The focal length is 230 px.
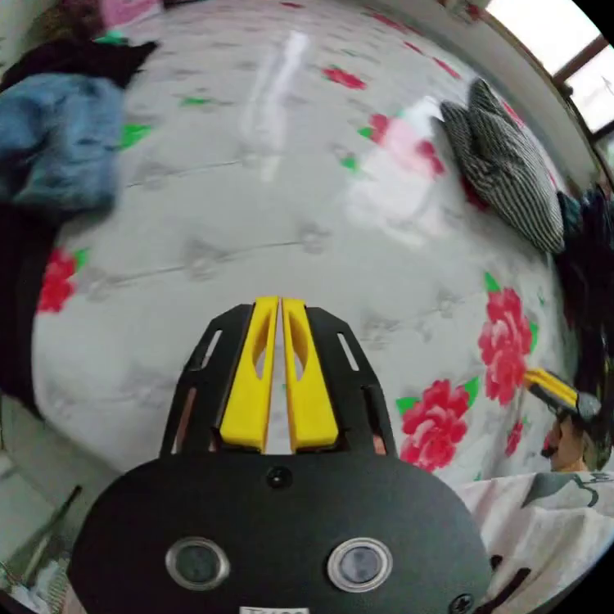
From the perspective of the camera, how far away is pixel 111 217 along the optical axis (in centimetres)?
15.3

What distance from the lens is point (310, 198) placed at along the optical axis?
8.22 inches

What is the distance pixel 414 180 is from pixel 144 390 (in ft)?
1.215

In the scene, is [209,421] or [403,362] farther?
[403,362]

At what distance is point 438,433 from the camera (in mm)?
223

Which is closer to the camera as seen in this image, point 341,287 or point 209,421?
point 209,421

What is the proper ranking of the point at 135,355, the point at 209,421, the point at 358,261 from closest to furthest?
the point at 209,421
the point at 135,355
the point at 358,261

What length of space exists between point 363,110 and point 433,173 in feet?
0.435

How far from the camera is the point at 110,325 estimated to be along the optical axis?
14.7 centimetres

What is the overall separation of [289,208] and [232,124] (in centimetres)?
12.6

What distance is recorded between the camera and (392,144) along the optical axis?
25.3cm

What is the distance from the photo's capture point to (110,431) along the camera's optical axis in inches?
5.26

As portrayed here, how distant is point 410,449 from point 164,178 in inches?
14.73

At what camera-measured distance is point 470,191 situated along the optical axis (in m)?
0.290

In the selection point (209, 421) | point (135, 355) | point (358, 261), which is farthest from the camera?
point (358, 261)

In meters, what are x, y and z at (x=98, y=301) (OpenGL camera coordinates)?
(-0.176, 0.003, -0.144)

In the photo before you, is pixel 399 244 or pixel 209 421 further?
pixel 399 244

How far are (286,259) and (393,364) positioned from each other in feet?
0.465

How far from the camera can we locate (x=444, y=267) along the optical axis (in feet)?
0.809

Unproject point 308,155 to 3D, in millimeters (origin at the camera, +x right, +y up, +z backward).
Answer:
(4, 161, -214)

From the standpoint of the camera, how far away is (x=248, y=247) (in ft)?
0.615

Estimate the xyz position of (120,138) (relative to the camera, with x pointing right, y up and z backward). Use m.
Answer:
(-0.201, 0.187, -0.156)

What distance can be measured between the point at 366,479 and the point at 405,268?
219mm
